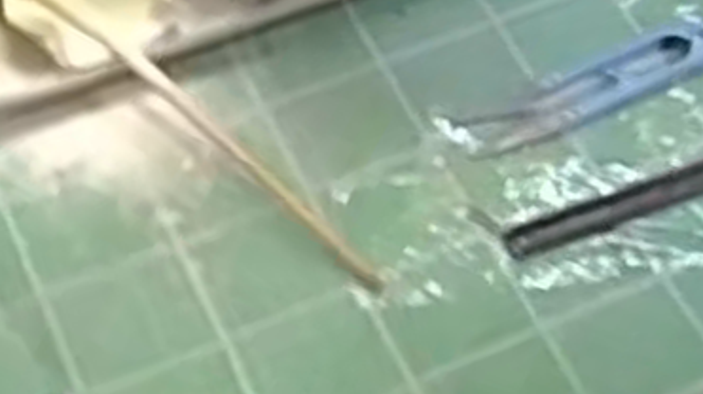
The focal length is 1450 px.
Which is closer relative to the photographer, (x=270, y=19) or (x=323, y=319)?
(x=323, y=319)

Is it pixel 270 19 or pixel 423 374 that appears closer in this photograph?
pixel 423 374

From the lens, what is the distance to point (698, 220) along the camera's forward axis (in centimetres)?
50.4

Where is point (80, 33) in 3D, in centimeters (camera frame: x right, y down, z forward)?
(-9.2, -5.6, 48.7)

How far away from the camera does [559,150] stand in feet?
1.683

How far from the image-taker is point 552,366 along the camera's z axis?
470 millimetres

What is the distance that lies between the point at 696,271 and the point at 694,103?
0.224 ft

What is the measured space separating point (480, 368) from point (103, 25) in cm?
17.2

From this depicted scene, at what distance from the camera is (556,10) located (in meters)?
0.542

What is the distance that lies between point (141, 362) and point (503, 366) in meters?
0.115

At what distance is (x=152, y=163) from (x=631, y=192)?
0.167 metres

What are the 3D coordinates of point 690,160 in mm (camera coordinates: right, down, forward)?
(120, -13, 511)

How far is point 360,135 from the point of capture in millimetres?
508

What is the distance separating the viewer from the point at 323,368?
461 millimetres

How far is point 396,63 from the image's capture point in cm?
52.4

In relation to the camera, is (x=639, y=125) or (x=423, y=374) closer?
(x=423, y=374)

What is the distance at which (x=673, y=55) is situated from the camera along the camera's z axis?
0.534 m

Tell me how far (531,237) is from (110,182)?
14.5 centimetres

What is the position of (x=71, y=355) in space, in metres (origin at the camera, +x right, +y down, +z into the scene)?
(-0.089, 0.050, 0.460)

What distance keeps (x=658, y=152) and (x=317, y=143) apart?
0.121 m

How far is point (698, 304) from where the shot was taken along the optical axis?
1.597 feet
